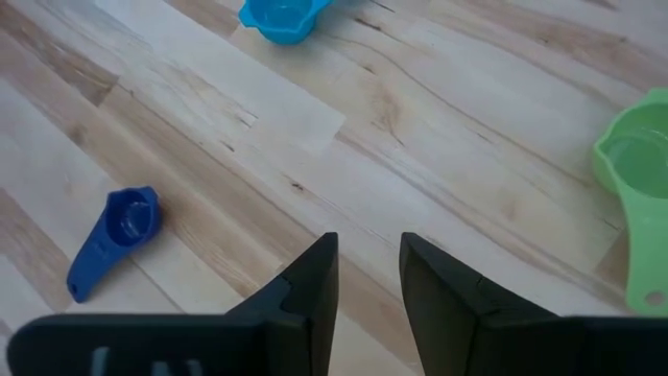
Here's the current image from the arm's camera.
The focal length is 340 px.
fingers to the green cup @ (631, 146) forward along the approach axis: 13.4 cm.
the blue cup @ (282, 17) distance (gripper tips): 26.9 cm.
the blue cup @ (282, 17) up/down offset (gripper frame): Up: 9.6 cm.
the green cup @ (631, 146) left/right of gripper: Right.
